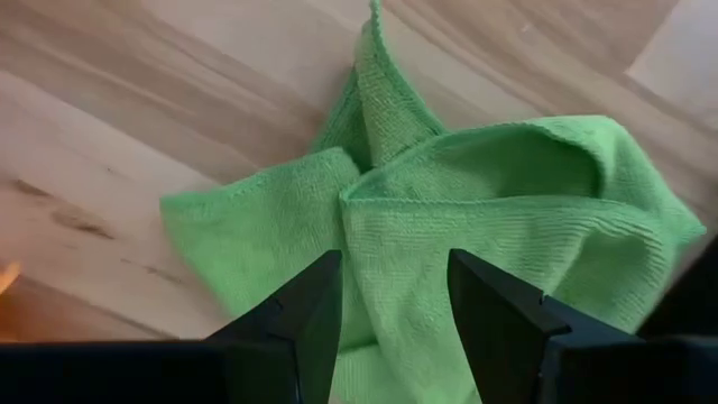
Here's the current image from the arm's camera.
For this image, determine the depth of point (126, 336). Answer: It's 19.1 cm away.
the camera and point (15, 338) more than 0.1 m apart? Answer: Yes.
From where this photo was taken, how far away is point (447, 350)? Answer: 16.1 cm.
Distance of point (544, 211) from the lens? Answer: 15.2 cm, roughly.
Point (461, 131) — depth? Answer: 15.0 cm from the camera.
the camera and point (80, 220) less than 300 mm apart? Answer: Yes.
